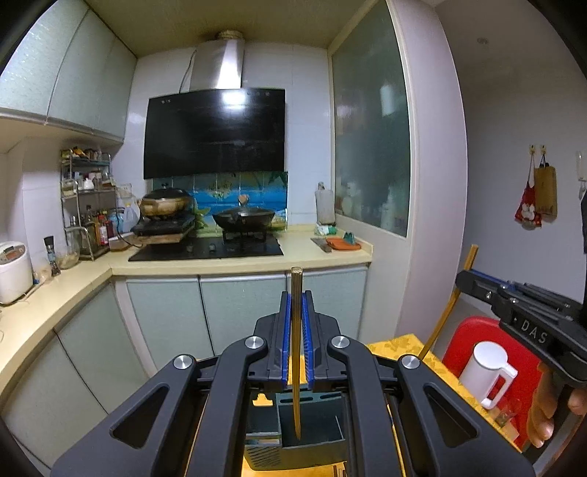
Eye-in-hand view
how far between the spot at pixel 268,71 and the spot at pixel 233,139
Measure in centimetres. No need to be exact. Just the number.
58
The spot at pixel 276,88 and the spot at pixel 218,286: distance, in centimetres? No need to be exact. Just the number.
113
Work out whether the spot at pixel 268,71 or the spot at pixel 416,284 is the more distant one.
spot at pixel 268,71
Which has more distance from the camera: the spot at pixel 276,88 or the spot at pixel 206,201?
spot at pixel 206,201
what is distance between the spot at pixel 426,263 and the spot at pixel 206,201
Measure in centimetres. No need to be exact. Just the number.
123
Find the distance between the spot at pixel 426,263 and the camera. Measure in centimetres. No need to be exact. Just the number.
74
